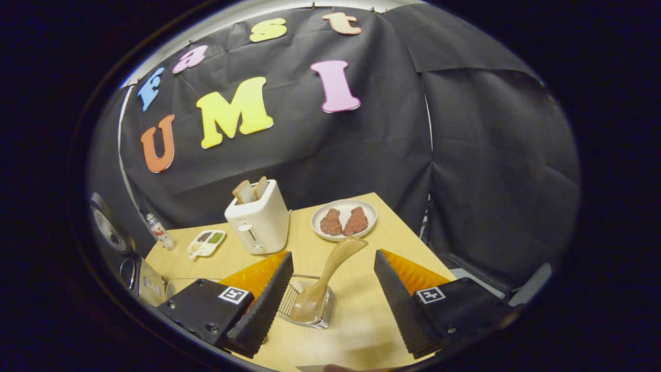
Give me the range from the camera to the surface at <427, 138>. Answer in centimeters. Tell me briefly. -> It's 72.2 cm away.
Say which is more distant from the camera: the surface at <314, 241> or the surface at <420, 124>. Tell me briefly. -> It would be the surface at <420, 124>.
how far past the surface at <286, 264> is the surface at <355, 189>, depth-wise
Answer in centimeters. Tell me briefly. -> Approximately 63.3 cm.
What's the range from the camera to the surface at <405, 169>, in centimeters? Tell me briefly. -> The surface at <405, 169> sits about 75.3 cm away.
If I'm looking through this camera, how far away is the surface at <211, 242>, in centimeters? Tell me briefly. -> About 45.9 cm from the camera.
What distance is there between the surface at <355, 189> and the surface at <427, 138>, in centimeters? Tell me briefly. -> roughly 48.4 cm
